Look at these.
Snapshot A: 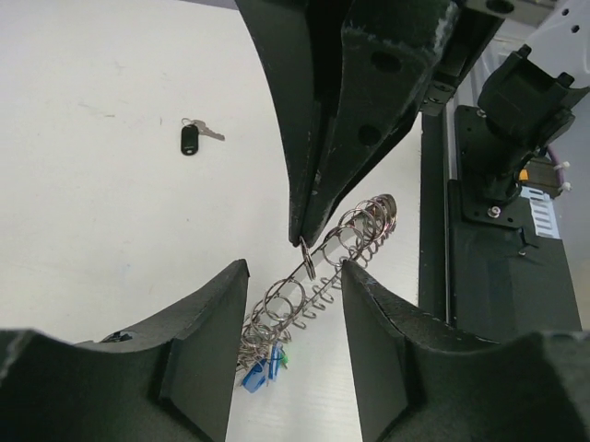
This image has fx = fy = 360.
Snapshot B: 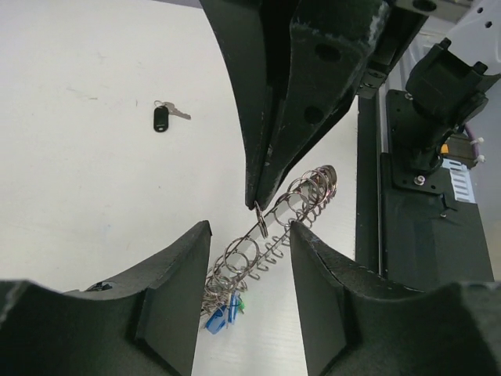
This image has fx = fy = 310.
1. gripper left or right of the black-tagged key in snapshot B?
right
